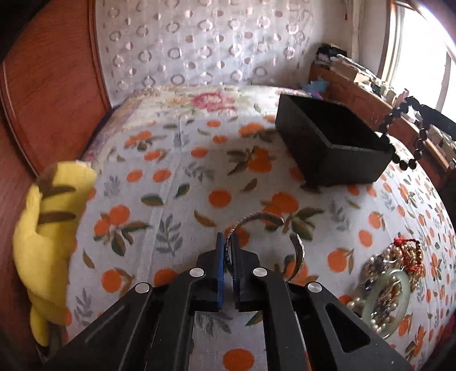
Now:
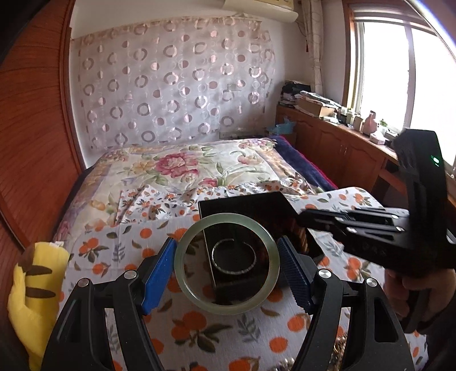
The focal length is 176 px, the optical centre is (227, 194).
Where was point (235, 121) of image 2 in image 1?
[268, 72]
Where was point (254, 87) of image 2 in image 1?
[290, 42]
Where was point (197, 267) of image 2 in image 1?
[278, 153]
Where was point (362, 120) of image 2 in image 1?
[396, 95]
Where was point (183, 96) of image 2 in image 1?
[217, 43]
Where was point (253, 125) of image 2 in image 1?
[287, 78]
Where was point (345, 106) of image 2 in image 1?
[380, 78]
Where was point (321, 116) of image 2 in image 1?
[356, 81]
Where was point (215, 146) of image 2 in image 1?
[251, 89]
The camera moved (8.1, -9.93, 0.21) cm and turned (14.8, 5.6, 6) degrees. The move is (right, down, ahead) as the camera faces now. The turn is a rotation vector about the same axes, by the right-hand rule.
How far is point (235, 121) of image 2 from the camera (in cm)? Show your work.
Match in image 1: (268, 72)
Lens distortion: too large to triangulate
Depth ≈ 198.3 cm
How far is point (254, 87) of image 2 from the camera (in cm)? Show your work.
Match in image 1: (290, 42)
Lens distortion: too large to triangulate
Depth ≈ 178.2 cm
